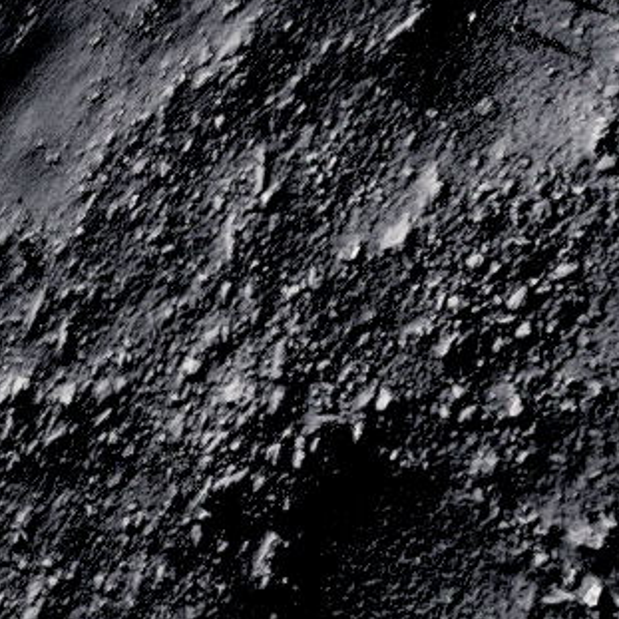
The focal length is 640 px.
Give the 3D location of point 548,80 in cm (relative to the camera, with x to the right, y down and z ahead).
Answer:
(57, -57, 159)

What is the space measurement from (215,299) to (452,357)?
738mm

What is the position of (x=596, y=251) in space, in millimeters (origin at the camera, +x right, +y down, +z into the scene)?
(586, -136, 1445)

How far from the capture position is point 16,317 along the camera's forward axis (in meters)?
2.49

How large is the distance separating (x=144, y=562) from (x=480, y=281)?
1.18 meters

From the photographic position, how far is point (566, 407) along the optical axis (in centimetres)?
141

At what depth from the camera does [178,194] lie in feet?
7.15

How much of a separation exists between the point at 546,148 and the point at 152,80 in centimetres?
161

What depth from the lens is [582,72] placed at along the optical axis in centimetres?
155

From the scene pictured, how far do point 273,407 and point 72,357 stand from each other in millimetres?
889

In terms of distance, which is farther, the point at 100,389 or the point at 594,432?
the point at 100,389

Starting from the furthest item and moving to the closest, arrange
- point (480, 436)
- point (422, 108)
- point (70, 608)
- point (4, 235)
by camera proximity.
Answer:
point (4, 235) > point (70, 608) > point (422, 108) > point (480, 436)

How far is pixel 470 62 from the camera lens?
67.3 inches

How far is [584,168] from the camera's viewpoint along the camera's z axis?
150 cm

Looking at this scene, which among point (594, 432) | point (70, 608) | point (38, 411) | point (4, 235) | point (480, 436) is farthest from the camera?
point (4, 235)

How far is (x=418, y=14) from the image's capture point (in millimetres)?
1840

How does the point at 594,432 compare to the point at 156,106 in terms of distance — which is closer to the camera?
the point at 594,432

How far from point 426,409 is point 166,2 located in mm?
2069

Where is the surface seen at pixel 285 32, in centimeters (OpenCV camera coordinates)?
(-8, -97, 212)

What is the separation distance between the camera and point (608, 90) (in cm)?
151

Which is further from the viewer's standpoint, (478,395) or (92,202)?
(92,202)

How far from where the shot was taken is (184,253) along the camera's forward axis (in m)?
2.08

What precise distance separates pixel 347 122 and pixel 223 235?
0.52m
